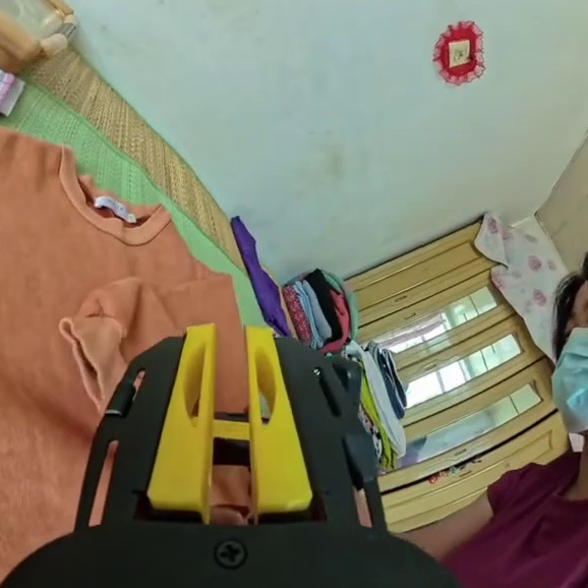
Depth reading at the point at (157, 129)?
roughly 0.794 m
Depth reading at the point at (445, 278)?
roughly 2.261 m
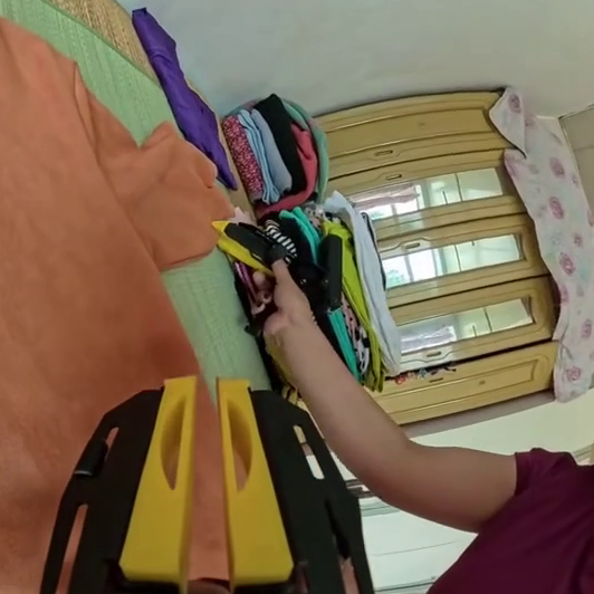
Depth reading at the point at (461, 406)?
roughly 2.079 m
Depth reading at the point at (318, 233)?
roughly 0.752 m
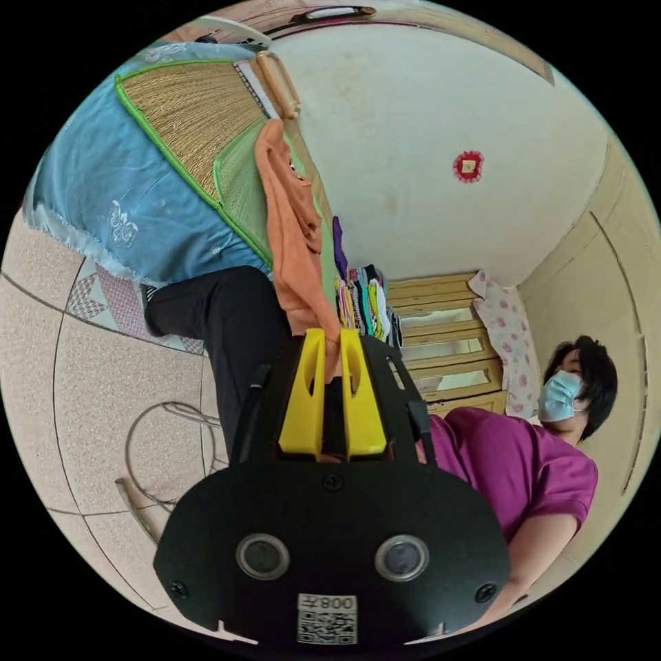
Depth reading at the point at (317, 492)?
roughly 0.045 m
Depth reading at the point at (436, 329)?
roughly 2.351 m
